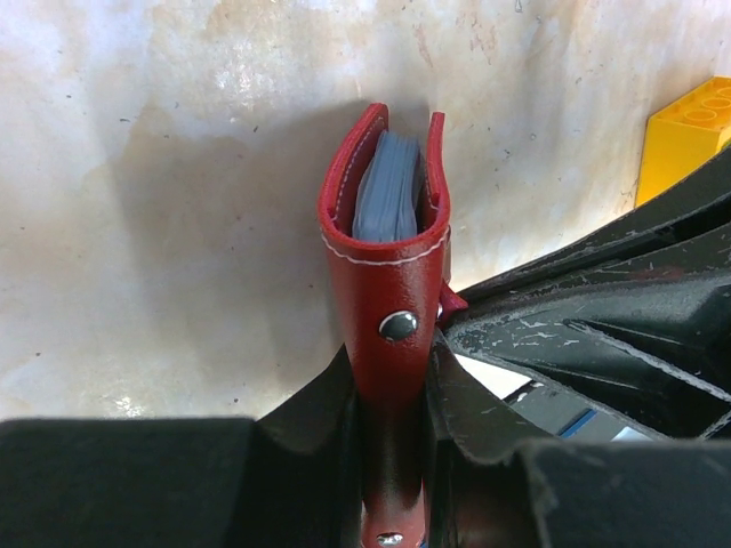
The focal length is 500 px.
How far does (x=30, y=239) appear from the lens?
100 millimetres

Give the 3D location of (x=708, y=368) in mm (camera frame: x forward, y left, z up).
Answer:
(130, -95, -26)

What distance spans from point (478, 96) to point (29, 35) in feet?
0.377

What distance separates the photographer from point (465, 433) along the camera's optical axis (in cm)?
7.5

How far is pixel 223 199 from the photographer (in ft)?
0.392

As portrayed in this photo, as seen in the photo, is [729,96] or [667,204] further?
[729,96]

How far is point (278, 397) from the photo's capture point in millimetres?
156

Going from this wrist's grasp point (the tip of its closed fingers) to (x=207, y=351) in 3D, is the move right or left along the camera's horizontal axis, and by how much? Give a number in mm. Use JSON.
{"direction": "left", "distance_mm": 52}

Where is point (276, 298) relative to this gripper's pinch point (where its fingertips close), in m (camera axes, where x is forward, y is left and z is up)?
(-0.009, 0.034, 0.012)

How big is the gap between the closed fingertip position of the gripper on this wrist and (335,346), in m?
0.023

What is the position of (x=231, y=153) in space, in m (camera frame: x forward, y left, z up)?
(0.116, 0.031, 0.028)

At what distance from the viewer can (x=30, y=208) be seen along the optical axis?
0.321 ft

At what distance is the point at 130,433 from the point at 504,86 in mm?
155

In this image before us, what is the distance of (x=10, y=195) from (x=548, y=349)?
5.25 inches

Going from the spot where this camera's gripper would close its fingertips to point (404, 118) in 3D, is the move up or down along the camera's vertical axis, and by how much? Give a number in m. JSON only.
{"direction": "up", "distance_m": 0.064}

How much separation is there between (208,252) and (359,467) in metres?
0.062

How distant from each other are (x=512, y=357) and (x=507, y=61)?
93 mm

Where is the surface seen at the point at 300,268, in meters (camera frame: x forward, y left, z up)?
(0.141, 0.018, 0.001)

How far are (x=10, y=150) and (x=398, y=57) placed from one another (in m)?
0.089

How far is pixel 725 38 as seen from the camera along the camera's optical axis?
23.3 cm

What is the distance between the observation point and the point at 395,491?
115 millimetres

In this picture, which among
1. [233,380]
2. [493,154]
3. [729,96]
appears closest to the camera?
[233,380]

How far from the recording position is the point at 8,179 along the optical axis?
94 mm

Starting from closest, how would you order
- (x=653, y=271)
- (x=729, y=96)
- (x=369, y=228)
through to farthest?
1. (x=369, y=228)
2. (x=653, y=271)
3. (x=729, y=96)

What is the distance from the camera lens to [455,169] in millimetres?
161

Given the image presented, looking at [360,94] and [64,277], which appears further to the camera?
[360,94]
